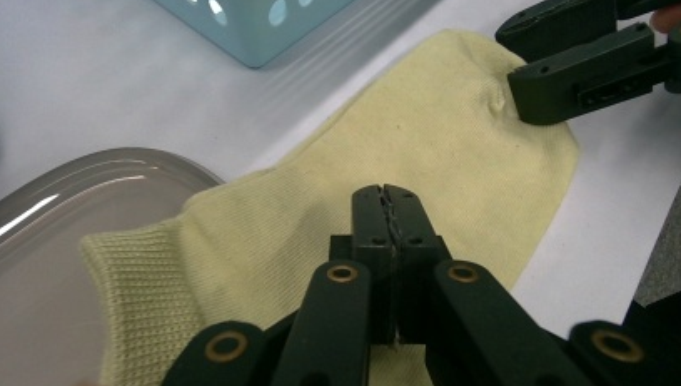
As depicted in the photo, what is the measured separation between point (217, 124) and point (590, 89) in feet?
0.414

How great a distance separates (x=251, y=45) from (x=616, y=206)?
0.145 metres

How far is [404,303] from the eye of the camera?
2.57 inches

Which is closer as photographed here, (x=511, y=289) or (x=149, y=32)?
(x=511, y=289)

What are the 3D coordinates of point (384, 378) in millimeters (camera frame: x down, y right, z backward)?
(43, 10, -82)

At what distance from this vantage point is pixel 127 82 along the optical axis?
0.134m

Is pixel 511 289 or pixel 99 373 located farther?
pixel 511 289

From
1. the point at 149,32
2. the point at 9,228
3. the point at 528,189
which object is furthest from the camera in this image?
the point at 149,32

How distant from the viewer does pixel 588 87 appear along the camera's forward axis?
0.381 ft

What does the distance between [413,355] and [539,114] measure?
0.317ft

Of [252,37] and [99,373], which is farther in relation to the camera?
[252,37]

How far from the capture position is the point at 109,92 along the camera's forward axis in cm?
13.2

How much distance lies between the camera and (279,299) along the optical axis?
0.090 m

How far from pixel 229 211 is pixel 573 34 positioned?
143 millimetres

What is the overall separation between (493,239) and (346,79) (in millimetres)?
82

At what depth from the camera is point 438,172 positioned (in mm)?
118

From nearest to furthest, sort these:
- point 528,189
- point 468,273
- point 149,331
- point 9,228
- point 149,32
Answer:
1. point 468,273
2. point 149,331
3. point 9,228
4. point 528,189
5. point 149,32

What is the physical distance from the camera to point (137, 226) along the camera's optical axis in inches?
4.32

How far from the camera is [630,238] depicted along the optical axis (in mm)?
125

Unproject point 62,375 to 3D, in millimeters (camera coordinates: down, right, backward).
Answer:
(46, -71, -92)

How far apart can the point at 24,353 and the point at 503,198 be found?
146mm

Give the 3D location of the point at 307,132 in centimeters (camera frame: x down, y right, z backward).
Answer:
(-2.2, -1.2, -13.3)

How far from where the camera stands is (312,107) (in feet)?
0.453
